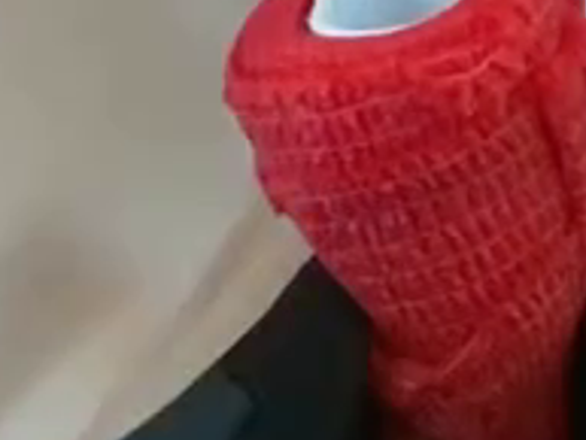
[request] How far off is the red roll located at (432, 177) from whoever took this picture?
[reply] roughly 0.077 m
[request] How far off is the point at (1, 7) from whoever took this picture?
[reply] roughly 0.240 m
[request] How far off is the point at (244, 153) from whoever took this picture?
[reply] roughly 0.256 m
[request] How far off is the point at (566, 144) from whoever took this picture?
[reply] roughly 0.079 m
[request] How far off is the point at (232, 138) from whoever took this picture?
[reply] roughly 0.255 m
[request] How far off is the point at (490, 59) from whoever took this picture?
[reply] roughly 0.073 m
